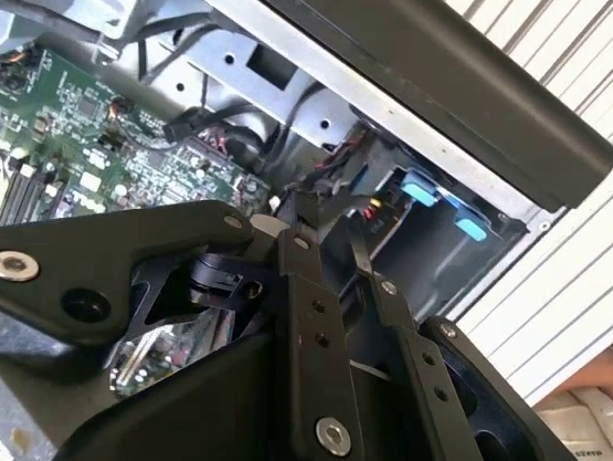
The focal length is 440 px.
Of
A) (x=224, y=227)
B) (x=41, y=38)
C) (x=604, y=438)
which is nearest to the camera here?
(x=224, y=227)

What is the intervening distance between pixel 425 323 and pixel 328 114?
0.517 feet

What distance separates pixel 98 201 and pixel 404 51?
0.276 m

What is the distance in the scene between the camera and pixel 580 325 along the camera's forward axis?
0.437 metres

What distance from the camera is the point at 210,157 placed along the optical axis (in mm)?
328

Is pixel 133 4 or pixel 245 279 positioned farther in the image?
pixel 133 4

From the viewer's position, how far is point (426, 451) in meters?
0.069

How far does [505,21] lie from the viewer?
1.029 feet

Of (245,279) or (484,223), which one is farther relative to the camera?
(484,223)

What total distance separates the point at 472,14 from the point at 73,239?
0.322 m

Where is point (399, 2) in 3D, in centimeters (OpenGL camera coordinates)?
(3.3, 8.1, -15.8)

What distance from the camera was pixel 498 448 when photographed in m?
0.091

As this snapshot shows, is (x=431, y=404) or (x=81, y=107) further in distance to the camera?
(x=81, y=107)

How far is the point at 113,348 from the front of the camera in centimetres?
6.6

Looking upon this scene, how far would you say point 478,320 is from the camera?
0.431 metres

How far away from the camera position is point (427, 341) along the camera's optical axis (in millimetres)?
97

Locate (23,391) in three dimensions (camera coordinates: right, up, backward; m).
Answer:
(-0.040, -0.023, -0.061)

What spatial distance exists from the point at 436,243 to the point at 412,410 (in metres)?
0.203

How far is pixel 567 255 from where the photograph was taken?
399 millimetres

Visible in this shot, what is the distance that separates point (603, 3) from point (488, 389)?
332mm

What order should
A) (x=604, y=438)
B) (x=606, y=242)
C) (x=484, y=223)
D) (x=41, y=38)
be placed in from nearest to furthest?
(x=484, y=223)
(x=41, y=38)
(x=606, y=242)
(x=604, y=438)

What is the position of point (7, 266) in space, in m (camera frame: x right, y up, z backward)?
(-0.045, -0.006, -0.065)

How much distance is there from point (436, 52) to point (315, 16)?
0.155 ft
